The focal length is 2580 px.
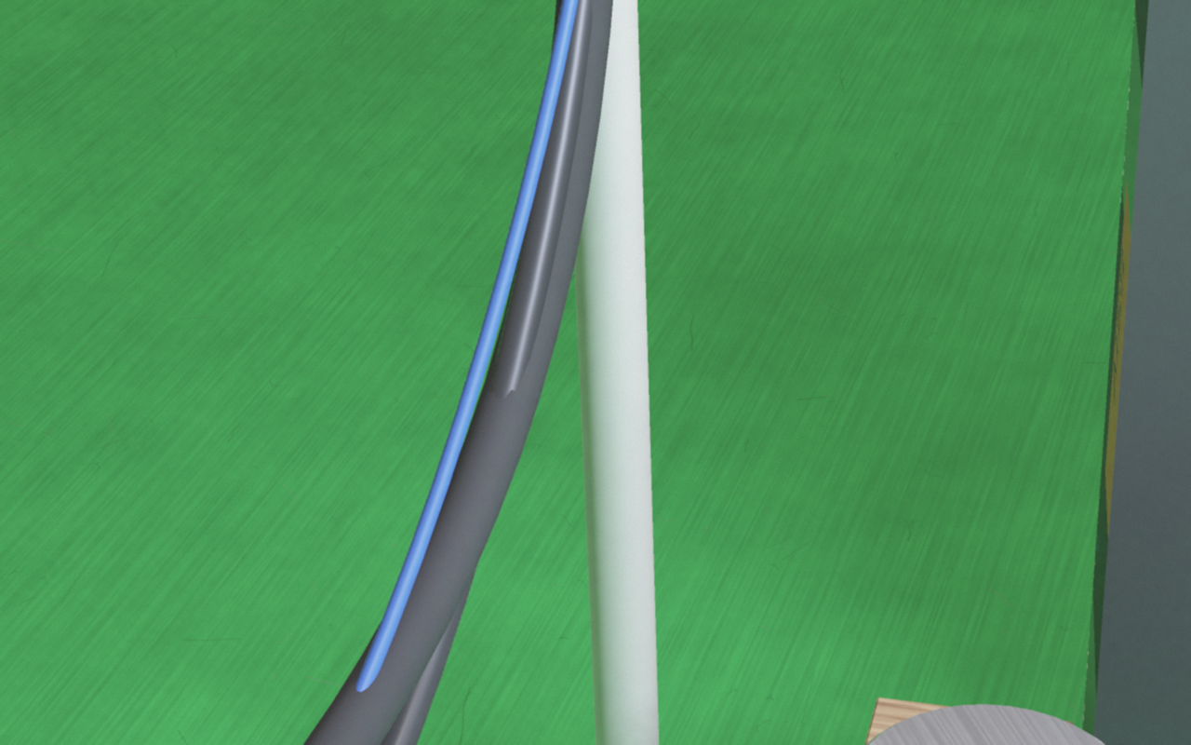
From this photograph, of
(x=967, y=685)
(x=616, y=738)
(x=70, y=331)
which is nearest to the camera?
(x=616, y=738)

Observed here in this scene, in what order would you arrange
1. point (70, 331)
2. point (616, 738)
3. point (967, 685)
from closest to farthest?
point (616, 738) < point (967, 685) < point (70, 331)

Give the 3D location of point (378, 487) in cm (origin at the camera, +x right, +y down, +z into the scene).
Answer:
(-8.0, 4.2, 94.7)

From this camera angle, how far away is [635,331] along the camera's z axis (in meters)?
0.643

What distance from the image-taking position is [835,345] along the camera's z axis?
3.370ft

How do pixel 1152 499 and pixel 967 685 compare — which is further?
pixel 967 685

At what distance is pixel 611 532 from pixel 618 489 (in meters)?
0.013

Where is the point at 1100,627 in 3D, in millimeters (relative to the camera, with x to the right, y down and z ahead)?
(139, 70, 709)

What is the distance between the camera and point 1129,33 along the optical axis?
4.248ft

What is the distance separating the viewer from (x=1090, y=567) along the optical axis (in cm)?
88.6

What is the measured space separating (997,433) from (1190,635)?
0.271 m

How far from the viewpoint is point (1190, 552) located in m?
0.686

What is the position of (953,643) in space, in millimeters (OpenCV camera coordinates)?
(118, 89, 850)

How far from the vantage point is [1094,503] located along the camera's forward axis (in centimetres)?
92.1

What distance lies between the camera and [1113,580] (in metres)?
0.693

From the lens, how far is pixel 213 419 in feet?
3.262

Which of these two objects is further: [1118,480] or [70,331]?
[70,331]

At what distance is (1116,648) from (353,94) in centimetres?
65.1

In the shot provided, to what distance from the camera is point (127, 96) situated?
1.270 m

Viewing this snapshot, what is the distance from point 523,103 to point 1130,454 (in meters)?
0.617

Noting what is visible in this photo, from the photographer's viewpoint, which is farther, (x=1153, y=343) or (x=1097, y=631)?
(x=1097, y=631)

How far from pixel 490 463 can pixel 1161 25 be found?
19.3 cm

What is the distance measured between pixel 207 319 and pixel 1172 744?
1.606 feet
